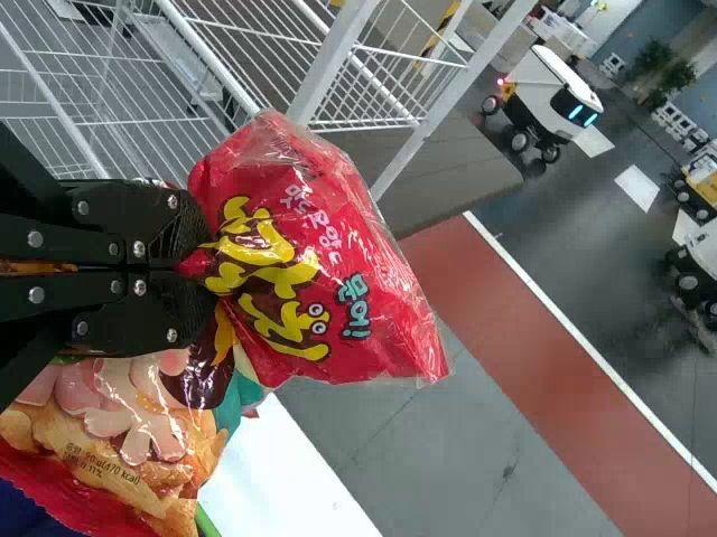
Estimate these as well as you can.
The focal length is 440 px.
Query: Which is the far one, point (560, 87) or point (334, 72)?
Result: point (560, 87)
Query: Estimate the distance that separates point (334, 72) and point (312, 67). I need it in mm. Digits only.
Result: 18
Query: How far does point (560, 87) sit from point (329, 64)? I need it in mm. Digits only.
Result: 3798
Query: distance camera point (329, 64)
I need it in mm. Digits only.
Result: 333
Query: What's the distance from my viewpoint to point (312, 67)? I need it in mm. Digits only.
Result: 341
